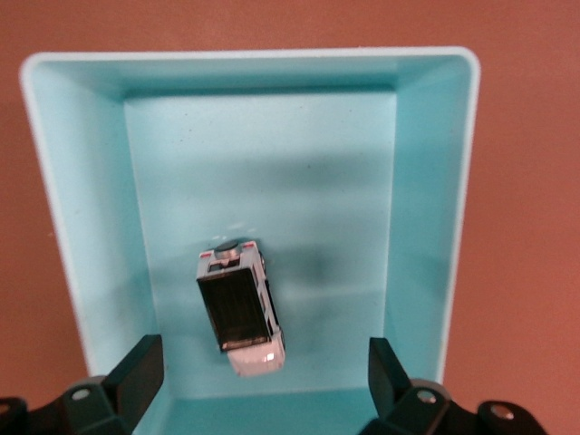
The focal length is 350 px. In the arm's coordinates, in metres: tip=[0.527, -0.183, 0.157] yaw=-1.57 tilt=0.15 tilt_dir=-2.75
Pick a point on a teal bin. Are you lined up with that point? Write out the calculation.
Teal bin: pixel (433, 227)
Going straight down, the gripper lands at: (267, 241)
Offset right in the picture: about 0.114 m
Offset up in the picture: about 0.031 m
Picture right, in the arm's axes = (cos(yaw), sin(yaw)) = (cos(-1.57), sin(-1.57)) = (0.001, -1.000)
Picture up, in the arm's axes = (-sin(yaw), cos(yaw)) = (1.000, 0.001)
Move = offset right * picture right + offset up * picture up = 0.114 * (0.001, -1.000) + 0.031 * (1.000, 0.001) = (0.031, -0.114) m
Goal = tip + move = (0.527, -0.183) + (0.031, -0.114) = (0.558, -0.297) m
Distance to move = sqrt(0.031^2 + (-0.114)^2) = 0.118 m
Lined up (within 0.02 m)? 0.118 >= 0.02, so no
